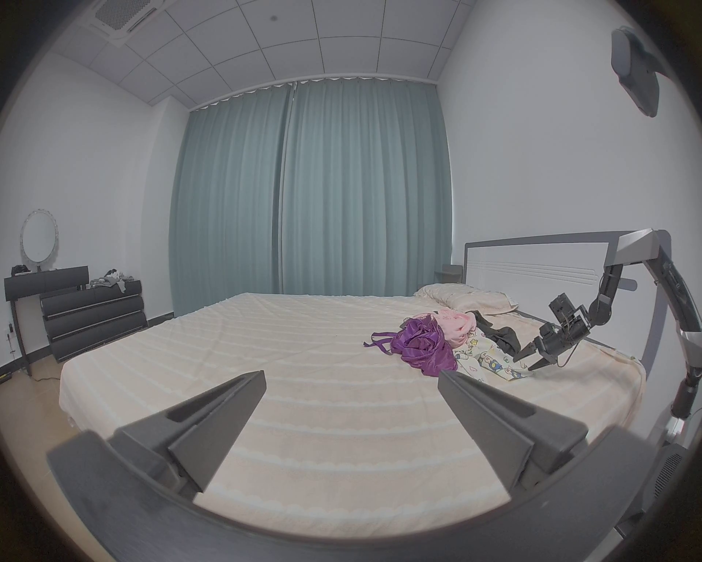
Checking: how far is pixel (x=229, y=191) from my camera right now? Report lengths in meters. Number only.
1.725
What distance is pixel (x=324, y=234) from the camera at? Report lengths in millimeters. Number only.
1770
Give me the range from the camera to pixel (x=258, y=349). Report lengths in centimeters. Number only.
59.9
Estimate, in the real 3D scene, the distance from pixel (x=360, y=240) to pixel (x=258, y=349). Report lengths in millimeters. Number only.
1387
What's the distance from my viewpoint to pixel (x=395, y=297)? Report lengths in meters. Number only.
1.473
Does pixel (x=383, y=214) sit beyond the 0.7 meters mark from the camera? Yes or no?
yes
